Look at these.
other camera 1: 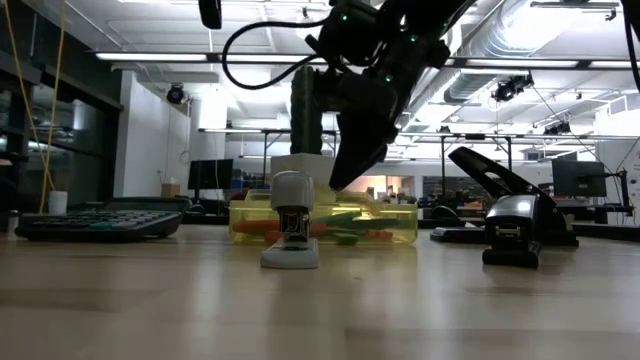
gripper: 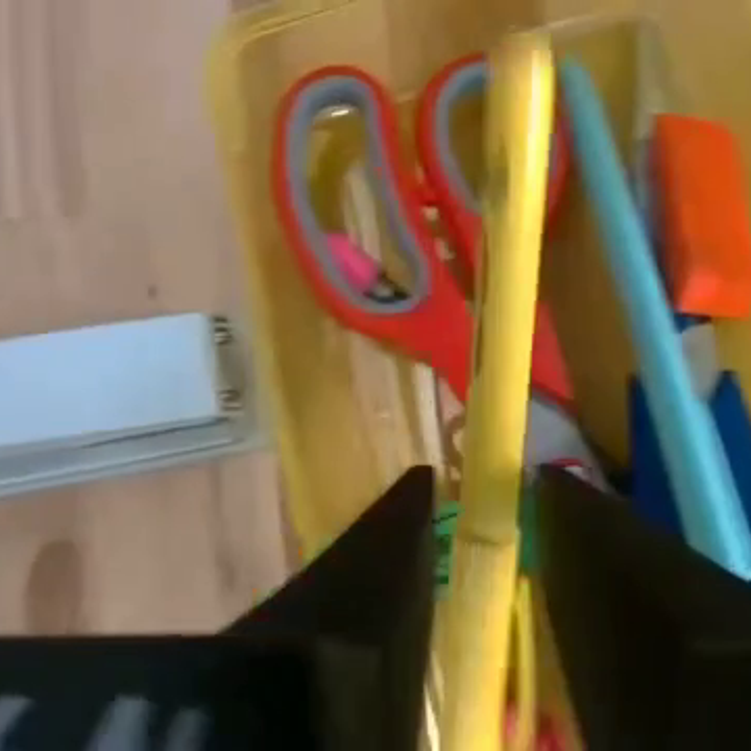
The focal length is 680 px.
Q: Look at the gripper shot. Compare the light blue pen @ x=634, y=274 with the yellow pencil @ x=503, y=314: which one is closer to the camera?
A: It's the yellow pencil.
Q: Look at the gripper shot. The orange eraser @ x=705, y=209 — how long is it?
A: My estimate is 47 millimeters.
